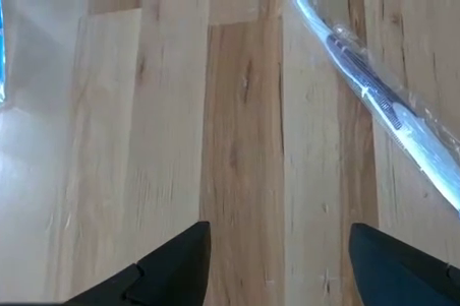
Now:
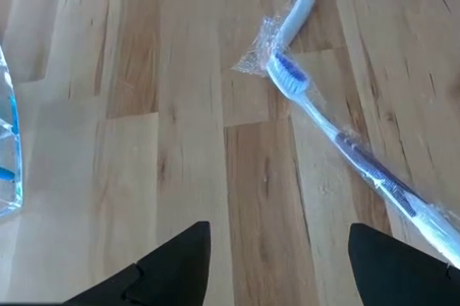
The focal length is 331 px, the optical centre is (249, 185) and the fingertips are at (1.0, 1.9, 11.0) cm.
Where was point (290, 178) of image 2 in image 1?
[272, 84]
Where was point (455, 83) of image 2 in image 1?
out of view
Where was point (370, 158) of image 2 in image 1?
[363, 63]
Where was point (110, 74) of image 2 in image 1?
out of view
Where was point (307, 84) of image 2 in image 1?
out of view
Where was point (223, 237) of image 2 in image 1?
[195, 140]
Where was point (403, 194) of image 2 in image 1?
[392, 106]
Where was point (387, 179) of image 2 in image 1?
[376, 88]
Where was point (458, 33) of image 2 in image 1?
out of view
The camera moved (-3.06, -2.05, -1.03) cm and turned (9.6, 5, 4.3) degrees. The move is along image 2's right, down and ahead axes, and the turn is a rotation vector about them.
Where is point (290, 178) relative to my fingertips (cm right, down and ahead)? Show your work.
In image 1: (272, 84)
Lens distortion: small
Without the rotation = (272, 84) rotated by (-9.6, -5, -4.3) degrees = (237, 142)
Parallax in x = 237 - 290 = -53 px
Pixels from centre = 237 - 249 = -12 px
Depth = (focal length × move right - pixels from centre × move ahead) / parallax = (331 × (-3.06) - (-12) × (-1.03)) / (-53) = (-1012.86 - 12.36) / (-53) = -1025.22 / (-53) = 19.3 cm
Right of the camera = (x - centre x) × depth / focal length = (290 - 249) × 19.3 / 331 = 2.4 cm
Down from the camera = (y - centre y) × depth / focal length = (178 - 185) × 19.3 / 331 = -0.4 cm
From the fingertips = (right, down, depth) - fingertips = (2.4, -0.4, 19.3) - (1.0, 1.9, 11.0) = (1.4, -2.3, 8.3) cm
Between the fingers? no
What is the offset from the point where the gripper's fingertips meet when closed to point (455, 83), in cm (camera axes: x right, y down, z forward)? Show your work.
In image 1: out of view, so can't triangulate
Depth ≈ 20.3 cm
Right of the camera ≈ 12.8 cm
Down from the camera ≈ -6.4 cm
From the fingertips = (right, down, depth) - fingertips = (12.8, -6.4, 20.3) - (1.0, 1.9, 11.0) = (11.8, -8.3, 9.3) cm
Between the fingers? no
